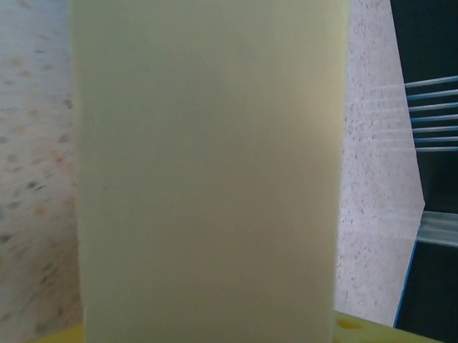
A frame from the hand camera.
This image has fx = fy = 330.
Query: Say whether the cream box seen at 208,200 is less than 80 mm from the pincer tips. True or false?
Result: true
